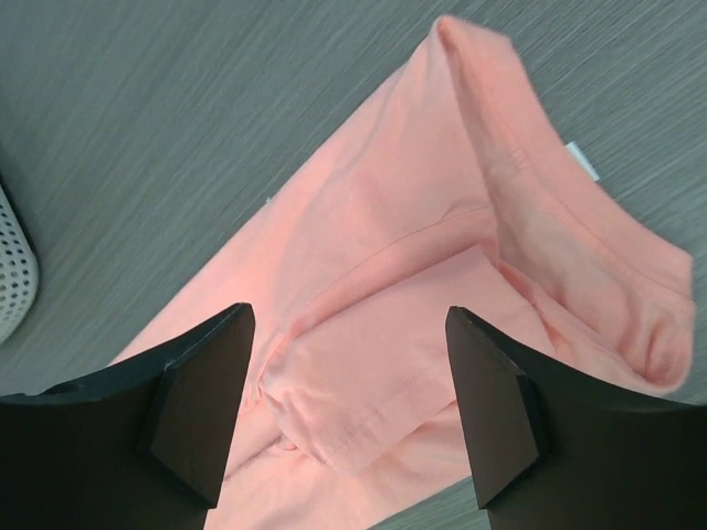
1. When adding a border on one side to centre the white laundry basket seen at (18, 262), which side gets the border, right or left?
left
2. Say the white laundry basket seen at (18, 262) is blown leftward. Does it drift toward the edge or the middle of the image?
the edge
